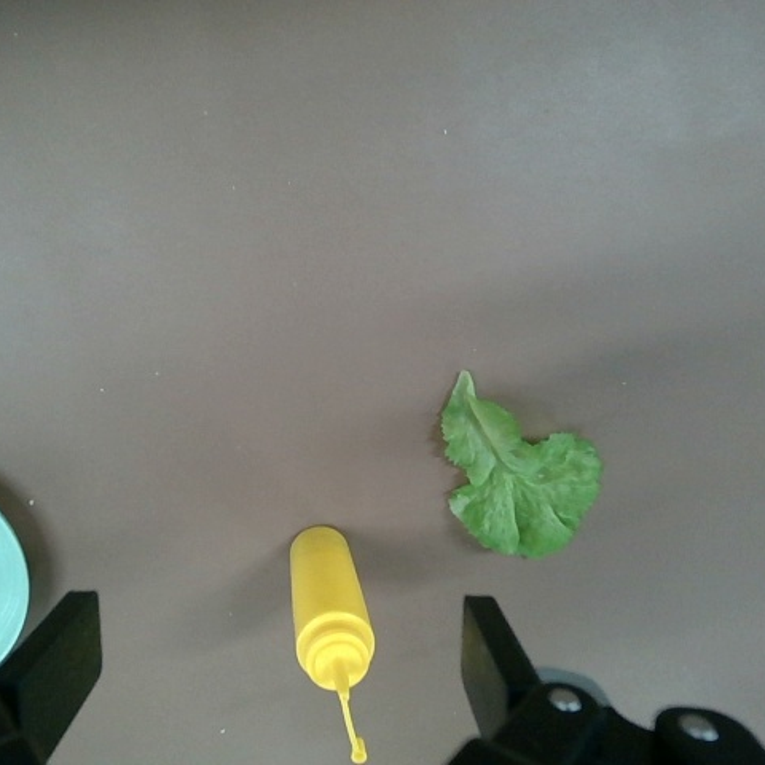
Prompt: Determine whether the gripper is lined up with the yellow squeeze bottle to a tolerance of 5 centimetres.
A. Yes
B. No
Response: B

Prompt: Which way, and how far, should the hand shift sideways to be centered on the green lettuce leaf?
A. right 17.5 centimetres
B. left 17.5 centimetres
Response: A

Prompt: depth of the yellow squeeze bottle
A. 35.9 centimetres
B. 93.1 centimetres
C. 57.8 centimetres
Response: A

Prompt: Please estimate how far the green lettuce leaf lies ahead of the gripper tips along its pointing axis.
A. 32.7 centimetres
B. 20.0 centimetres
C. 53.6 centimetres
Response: A

